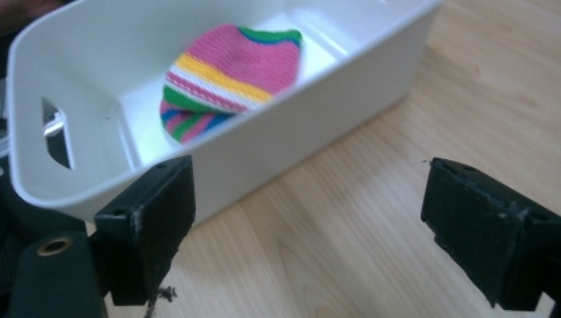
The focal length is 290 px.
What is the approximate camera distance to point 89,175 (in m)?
0.21

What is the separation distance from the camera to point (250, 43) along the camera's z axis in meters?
0.28

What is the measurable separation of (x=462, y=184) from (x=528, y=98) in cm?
21.9

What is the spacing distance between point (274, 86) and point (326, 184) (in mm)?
93

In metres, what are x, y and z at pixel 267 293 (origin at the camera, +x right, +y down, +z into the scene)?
(-0.008, 0.086, 0.184)

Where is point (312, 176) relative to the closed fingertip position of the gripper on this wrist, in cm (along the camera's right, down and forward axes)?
(1.6, 0.7, 10.9)

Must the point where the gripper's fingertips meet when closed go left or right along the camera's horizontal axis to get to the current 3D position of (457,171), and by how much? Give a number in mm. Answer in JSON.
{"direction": "right", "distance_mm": 41}

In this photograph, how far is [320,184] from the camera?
21.7 cm

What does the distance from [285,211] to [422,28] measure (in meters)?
0.15

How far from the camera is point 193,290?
19.2 cm

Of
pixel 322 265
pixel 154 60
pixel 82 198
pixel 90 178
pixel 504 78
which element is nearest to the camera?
pixel 82 198

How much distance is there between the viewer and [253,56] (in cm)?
27.5

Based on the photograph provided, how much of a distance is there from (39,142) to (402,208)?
24.1cm

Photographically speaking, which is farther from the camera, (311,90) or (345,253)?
(345,253)

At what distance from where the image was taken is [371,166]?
0.717ft

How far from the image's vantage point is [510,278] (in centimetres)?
6.4

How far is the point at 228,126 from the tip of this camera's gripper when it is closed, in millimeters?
51

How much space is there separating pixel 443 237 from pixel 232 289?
0.14m

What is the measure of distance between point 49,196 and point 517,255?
20.5 cm

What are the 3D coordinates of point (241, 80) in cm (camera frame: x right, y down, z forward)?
(-3.1, -6.3, 23.2)

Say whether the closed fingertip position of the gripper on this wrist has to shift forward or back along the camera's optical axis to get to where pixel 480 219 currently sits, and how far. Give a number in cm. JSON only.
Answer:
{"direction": "back", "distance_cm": 4.2}

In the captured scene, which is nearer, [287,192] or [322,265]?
[322,265]

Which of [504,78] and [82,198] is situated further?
[504,78]

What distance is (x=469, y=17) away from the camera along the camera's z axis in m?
0.29

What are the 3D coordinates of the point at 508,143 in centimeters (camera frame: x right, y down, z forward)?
(16.8, -1.1, 21.0)

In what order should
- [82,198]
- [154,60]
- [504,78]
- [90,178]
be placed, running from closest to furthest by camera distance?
[82,198], [90,178], [504,78], [154,60]

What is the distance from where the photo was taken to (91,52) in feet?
0.85
